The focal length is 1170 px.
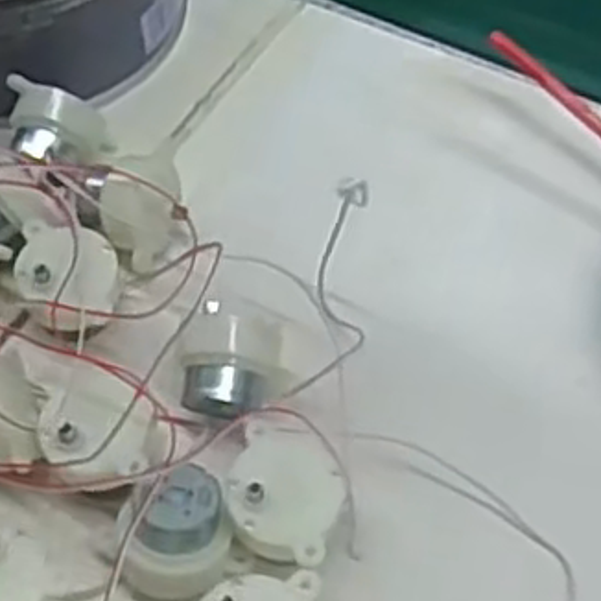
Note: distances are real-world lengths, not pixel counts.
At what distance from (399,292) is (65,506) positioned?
125mm

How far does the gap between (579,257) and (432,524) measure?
105 mm

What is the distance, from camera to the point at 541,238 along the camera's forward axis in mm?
393

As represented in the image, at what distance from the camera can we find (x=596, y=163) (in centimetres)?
40.9

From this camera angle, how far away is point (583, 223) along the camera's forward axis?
0.394 m

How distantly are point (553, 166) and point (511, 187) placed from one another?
0.018m

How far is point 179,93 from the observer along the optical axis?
17.39 inches

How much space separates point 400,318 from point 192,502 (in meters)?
0.098

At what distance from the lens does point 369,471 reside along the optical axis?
0.348m

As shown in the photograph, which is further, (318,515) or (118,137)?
(118,137)

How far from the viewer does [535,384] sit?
1.199ft

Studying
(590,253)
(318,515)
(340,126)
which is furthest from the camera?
(340,126)

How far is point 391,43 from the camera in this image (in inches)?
17.61

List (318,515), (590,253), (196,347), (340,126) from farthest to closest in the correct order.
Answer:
1. (340,126)
2. (590,253)
3. (196,347)
4. (318,515)

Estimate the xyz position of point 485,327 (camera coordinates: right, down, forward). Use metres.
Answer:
(0.059, 0.008, 0.377)

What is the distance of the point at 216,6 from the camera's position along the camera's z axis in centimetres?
47.2

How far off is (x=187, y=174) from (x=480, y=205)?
0.336 feet

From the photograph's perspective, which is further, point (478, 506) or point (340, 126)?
point (340, 126)

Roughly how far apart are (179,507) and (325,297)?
93mm

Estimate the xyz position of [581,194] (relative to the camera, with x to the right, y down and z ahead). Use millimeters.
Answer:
(95, -36, 401)

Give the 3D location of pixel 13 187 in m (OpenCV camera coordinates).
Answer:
(-0.093, -0.037, 0.378)

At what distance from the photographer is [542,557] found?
335mm

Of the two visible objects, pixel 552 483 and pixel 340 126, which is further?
pixel 340 126
